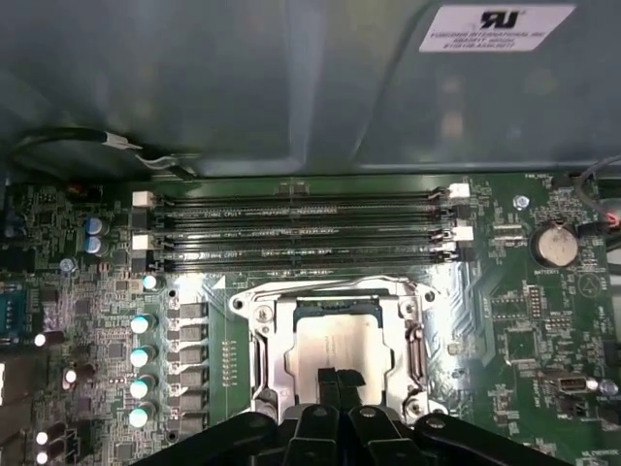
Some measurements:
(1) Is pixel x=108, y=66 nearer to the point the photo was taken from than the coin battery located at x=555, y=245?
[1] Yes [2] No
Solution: [1]
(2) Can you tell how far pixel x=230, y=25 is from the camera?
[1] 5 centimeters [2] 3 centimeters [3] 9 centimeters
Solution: [3]
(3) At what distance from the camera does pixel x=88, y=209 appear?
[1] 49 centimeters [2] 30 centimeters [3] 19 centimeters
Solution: [3]
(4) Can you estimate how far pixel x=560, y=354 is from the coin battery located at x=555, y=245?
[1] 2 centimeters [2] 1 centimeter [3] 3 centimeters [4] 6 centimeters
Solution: [4]
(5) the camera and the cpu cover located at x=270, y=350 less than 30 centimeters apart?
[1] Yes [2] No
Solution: [1]
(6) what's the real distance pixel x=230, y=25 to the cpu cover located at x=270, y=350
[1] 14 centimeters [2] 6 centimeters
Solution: [1]
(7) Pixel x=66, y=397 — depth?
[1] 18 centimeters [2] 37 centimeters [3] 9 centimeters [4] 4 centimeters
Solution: [1]
